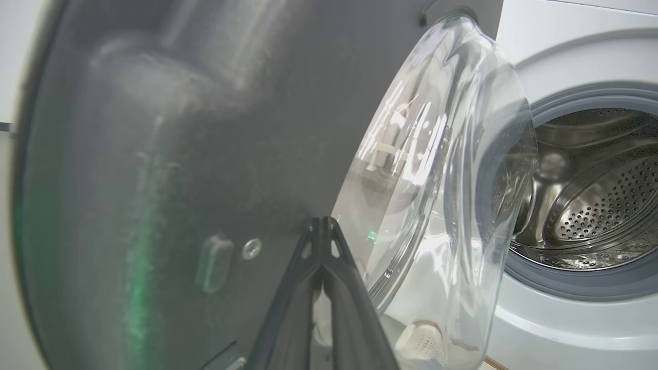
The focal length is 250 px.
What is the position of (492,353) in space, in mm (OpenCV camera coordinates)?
(306, 321, 459)

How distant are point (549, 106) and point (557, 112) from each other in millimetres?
13

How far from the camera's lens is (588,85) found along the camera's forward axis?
31.1cm

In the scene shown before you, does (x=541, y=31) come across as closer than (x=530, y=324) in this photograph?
Yes

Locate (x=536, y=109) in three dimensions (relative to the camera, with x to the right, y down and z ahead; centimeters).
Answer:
(29.7, -10.2, 35.3)

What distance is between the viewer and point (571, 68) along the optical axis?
1.032ft

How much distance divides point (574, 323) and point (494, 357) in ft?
0.492

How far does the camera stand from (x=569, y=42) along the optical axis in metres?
0.299

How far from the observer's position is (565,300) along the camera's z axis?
1.287 feet

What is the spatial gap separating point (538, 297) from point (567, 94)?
32.6 cm

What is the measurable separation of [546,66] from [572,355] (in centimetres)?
45.3

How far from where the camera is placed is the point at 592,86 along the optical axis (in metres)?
0.309

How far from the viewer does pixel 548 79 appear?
0.333 metres

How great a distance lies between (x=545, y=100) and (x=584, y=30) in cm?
9.1

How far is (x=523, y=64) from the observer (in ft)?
1.104

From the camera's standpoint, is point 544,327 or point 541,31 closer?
point 541,31

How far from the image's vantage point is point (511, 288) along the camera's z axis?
433 mm

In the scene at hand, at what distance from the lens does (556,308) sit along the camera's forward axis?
15.79 inches

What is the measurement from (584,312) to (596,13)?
0.432 metres

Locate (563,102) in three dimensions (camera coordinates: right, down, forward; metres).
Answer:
(0.319, -0.107, 0.332)
